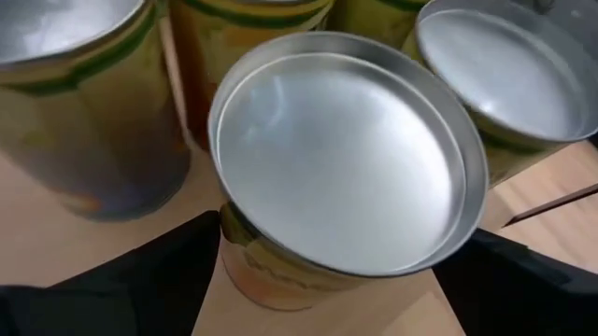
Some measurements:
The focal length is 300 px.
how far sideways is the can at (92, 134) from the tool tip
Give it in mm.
Looks like 72 millimetres left.

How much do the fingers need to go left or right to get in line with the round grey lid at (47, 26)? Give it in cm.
7.3 centimetres left, roughly.

